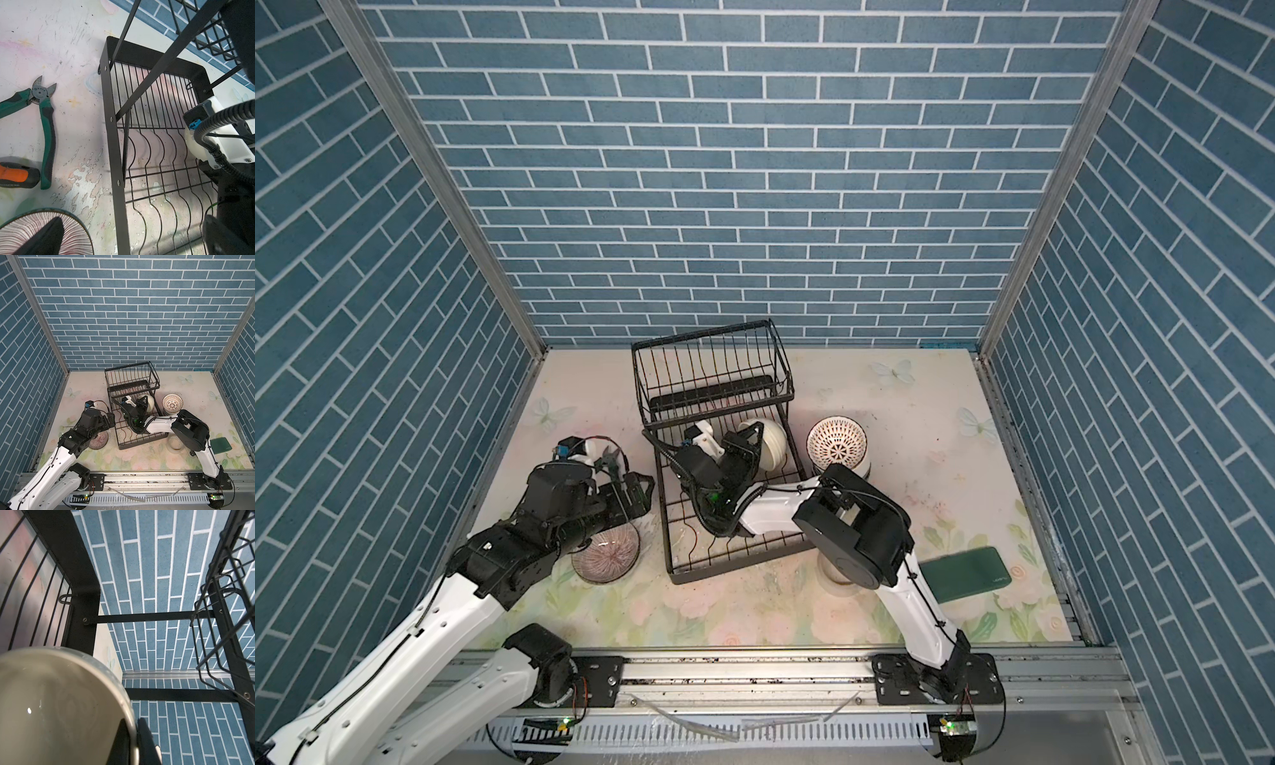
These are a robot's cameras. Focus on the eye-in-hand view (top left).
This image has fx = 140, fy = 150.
(1) Figure out the distance from the fingertips to the dish rack @ (112, 132). (in mm) No need to be exact. Reply in plain English.
Solution: Straight-line range from the fingertips to the dish rack @ (112, 132): 151mm.
